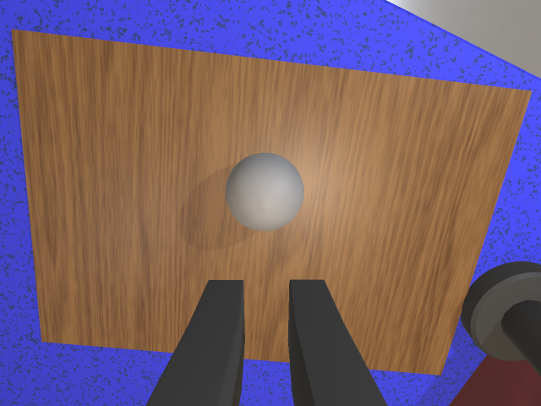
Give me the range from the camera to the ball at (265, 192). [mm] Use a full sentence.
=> The estimated depth of the ball at (265, 192) from the camera is 264 millimetres.
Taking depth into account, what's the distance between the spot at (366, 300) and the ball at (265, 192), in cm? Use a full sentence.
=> The direct distance between the spot at (366, 300) and the ball at (265, 192) works out to 15.9 centimetres.
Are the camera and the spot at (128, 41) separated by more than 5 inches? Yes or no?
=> yes
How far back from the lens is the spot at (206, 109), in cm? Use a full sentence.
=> Along the camera's viewing axis, the spot at (206, 109) is 30.0 centimetres out.
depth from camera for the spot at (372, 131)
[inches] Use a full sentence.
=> The spot at (372, 131) is at a depth of 12.1 inches.
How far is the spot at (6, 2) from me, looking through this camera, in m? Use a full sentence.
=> In this image, the depth of the spot at (6, 2) is roughly 0.276 metres.
